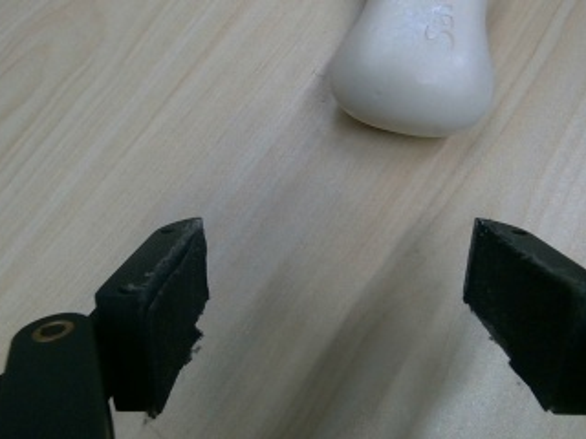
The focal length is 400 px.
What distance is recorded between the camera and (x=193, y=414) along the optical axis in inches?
5.01

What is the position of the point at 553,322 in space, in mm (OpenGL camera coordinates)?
(46, -18, -68)

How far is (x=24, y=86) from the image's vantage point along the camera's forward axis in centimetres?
16.4

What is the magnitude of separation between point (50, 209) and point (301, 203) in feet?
0.307

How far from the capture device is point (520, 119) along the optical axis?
0.141 m

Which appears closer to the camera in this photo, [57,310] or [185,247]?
[185,247]

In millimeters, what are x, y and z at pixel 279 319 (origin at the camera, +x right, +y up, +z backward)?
(-4, -33, -132)

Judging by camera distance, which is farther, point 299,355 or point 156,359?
point 299,355

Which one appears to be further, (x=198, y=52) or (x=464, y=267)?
(x=198, y=52)

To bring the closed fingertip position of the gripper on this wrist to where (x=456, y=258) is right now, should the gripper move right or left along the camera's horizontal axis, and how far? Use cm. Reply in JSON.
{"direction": "right", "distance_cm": 4.3}

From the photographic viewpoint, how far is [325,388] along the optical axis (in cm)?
12.5

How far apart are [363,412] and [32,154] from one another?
153 mm

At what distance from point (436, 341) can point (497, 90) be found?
9.4 cm

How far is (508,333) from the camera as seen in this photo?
81mm

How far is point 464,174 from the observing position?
0.454 ft

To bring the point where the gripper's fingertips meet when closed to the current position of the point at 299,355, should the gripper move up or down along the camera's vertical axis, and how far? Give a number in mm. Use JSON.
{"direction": "down", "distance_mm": 37}

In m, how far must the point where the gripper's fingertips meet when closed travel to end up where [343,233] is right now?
0.025

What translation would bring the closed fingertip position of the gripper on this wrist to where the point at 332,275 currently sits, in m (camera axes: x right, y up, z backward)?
(0.001, -0.011, -0.021)

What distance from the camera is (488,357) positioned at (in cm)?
12.3

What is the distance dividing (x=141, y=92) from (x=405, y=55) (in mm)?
102

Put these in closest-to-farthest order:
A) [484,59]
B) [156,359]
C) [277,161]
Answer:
[156,359]
[484,59]
[277,161]

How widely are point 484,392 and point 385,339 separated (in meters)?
0.034

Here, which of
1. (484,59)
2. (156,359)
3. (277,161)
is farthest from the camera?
(277,161)

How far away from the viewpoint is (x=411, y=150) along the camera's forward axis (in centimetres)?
14.2

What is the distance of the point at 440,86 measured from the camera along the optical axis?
0.383 feet

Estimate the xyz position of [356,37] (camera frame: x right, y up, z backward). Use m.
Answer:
(0.020, 0.057, -0.124)

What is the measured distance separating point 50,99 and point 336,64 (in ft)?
0.381
